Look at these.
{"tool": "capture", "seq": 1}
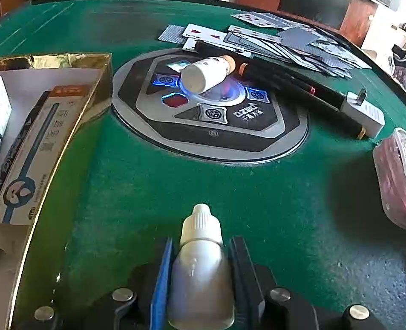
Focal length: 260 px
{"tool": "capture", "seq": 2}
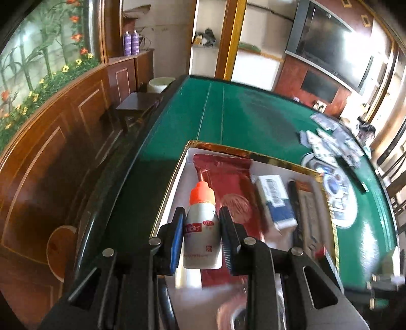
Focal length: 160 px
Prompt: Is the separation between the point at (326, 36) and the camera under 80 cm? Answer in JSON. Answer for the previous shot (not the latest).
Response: {"value": true}

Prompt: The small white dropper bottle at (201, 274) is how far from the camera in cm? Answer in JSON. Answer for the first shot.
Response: {"value_cm": 9.6}

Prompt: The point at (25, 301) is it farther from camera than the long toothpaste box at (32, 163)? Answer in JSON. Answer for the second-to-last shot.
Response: {"value": false}

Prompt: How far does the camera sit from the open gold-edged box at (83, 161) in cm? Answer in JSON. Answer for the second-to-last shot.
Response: {"value_cm": 14.3}

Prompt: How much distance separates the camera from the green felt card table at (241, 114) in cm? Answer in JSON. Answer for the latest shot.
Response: {"value_cm": 36.6}

